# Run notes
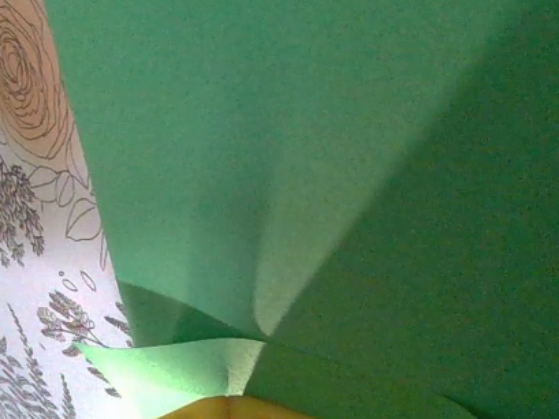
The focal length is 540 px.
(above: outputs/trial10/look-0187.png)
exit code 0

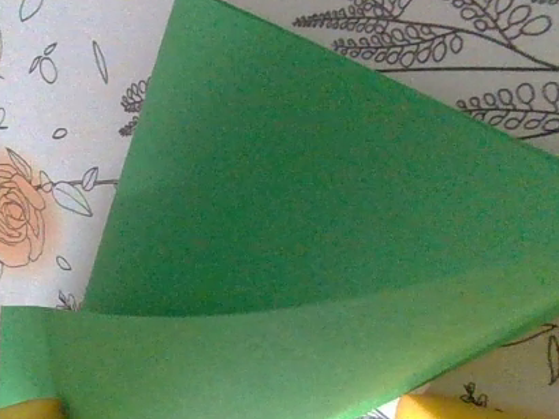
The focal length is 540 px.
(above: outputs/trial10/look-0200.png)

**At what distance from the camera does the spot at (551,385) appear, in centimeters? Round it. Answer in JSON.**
{"result_cm": 8}

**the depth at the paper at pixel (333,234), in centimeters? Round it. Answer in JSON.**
{"result_cm": 9}

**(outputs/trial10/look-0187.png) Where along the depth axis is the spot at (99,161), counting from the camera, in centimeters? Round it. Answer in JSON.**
{"result_cm": 9}

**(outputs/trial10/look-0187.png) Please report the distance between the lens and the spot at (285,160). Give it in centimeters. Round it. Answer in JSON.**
{"result_cm": 7}

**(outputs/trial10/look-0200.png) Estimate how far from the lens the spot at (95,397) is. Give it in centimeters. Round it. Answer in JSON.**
{"result_cm": 9}

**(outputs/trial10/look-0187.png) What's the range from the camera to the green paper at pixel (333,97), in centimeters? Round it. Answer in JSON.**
{"result_cm": 6}

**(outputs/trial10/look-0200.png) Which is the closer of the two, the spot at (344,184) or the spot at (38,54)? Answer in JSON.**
{"result": "spot at (344,184)"}

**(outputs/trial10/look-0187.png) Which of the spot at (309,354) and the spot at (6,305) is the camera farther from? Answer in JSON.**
{"result": "spot at (6,305)"}

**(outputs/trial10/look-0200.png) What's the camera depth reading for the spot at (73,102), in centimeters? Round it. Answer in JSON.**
{"result_cm": 11}

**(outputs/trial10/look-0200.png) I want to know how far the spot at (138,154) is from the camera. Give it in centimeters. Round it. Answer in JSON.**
{"result_cm": 10}

